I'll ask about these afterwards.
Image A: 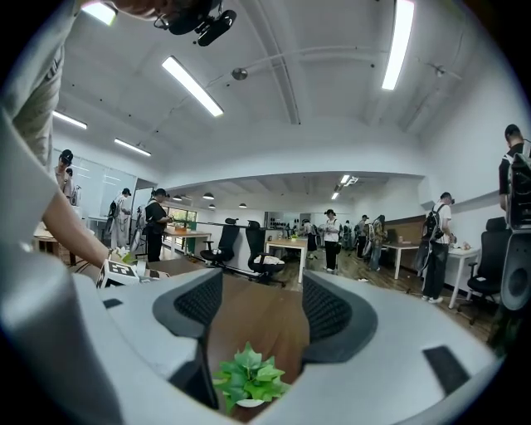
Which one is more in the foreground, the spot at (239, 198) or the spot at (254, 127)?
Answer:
spot at (254, 127)
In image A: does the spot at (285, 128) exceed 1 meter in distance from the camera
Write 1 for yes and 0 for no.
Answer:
1
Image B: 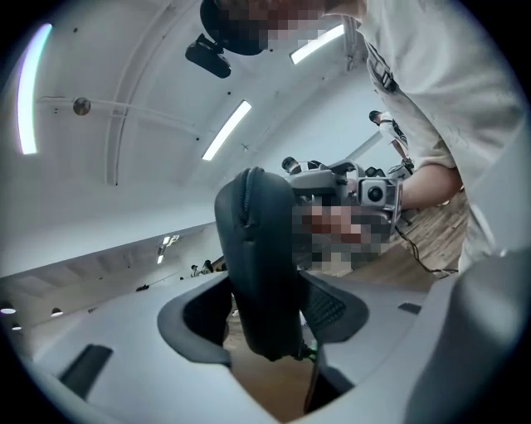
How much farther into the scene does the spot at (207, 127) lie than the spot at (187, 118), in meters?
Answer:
0.38
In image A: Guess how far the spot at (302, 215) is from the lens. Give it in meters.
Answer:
5.12
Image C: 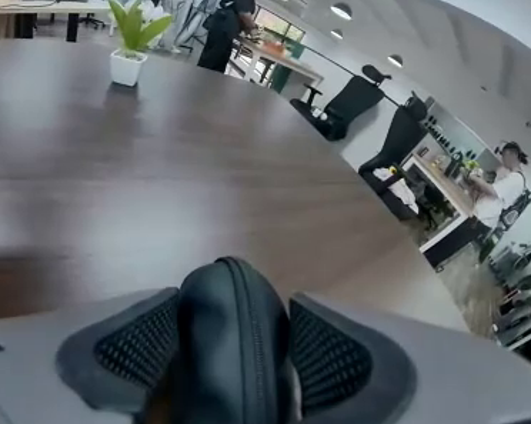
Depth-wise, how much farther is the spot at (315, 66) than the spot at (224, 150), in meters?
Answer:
2.03
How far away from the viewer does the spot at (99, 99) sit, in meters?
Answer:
0.23
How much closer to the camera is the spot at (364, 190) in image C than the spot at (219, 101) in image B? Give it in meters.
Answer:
1.26
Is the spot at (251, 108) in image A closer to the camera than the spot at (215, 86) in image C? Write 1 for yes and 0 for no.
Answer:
0
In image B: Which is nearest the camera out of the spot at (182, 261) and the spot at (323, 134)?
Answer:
spot at (323, 134)
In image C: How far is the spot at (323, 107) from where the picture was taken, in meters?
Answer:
2.35
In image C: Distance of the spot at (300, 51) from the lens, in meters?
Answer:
2.47
